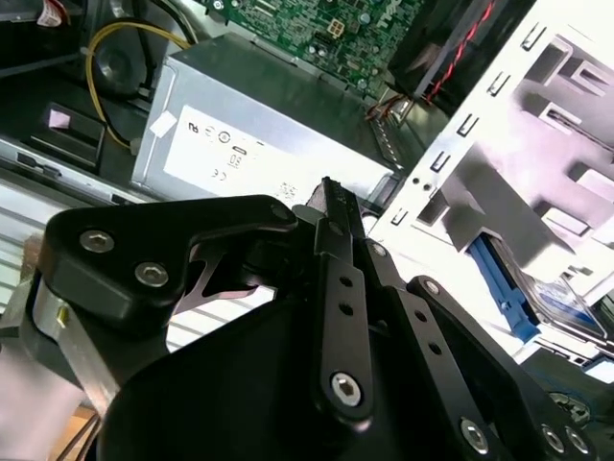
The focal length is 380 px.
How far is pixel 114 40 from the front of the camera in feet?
1.05

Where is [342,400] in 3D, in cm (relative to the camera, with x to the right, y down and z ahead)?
(0.6, 2.8, 6.2)

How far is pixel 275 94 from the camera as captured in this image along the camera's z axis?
0.22 meters

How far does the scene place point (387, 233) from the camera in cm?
21.9

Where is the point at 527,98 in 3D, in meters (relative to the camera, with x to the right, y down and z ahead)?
(0.196, -0.115, 0.332)

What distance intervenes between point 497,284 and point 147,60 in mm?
359

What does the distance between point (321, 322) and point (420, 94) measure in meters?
0.15

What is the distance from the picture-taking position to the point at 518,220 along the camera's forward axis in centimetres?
29.0

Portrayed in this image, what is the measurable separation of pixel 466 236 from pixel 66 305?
0.36 m

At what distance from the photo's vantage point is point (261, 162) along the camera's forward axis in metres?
0.21

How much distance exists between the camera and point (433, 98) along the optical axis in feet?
0.65

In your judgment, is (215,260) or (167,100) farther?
(167,100)

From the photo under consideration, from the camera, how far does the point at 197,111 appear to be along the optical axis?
7.87 inches

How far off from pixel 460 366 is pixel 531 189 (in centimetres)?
34.1

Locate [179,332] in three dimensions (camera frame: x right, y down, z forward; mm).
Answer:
(-169, 140, 508)

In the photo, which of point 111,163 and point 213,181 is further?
point 111,163

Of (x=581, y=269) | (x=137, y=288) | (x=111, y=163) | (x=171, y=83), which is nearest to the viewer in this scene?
(x=137, y=288)

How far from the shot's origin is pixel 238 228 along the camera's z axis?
0.10 meters

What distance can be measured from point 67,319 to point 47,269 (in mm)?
11

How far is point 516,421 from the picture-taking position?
0.267 ft

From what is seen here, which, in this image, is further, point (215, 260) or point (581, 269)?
point (581, 269)

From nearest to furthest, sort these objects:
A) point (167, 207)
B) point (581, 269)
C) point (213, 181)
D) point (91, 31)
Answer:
point (167, 207)
point (213, 181)
point (91, 31)
point (581, 269)

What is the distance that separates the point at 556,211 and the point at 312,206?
1.099 ft
